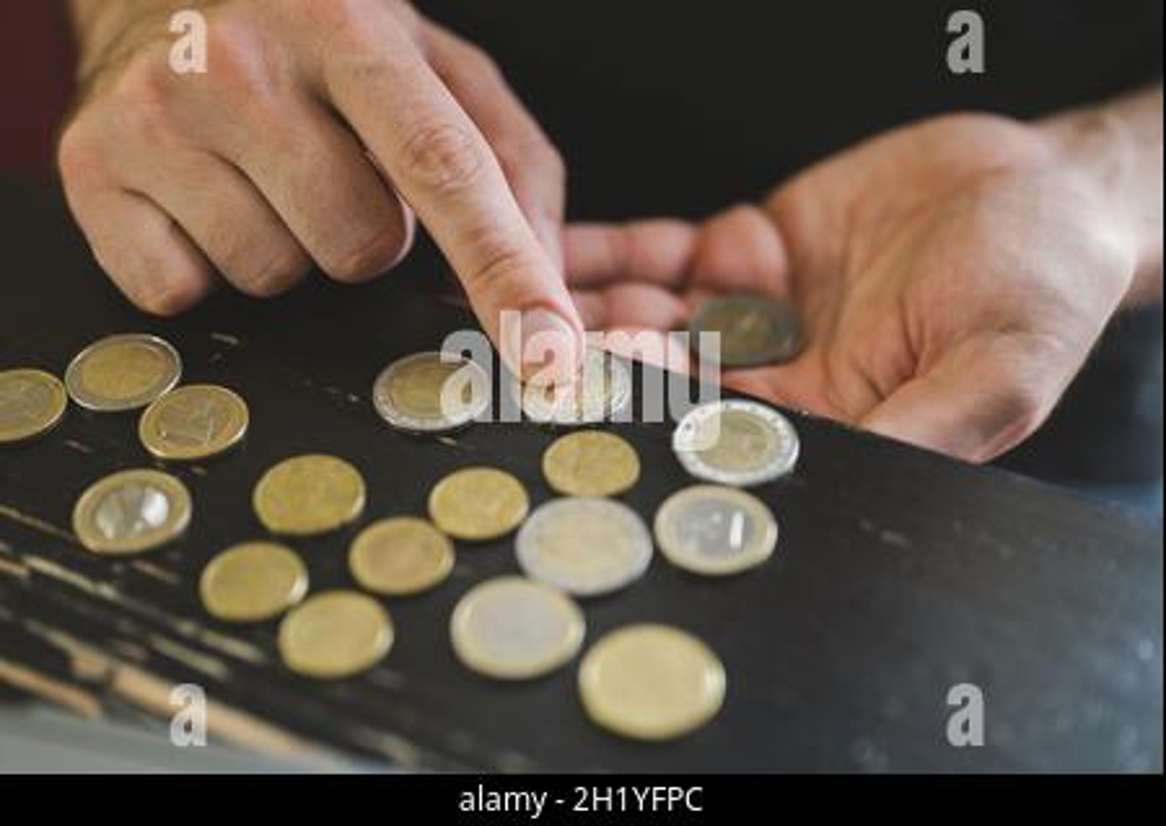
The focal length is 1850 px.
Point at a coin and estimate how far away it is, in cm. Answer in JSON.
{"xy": [651, 682], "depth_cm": 31.3}
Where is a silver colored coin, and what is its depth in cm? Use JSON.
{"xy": [516, 627], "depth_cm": 32.1}
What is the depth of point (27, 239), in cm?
42.0
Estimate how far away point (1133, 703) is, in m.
0.310
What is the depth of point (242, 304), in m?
0.400
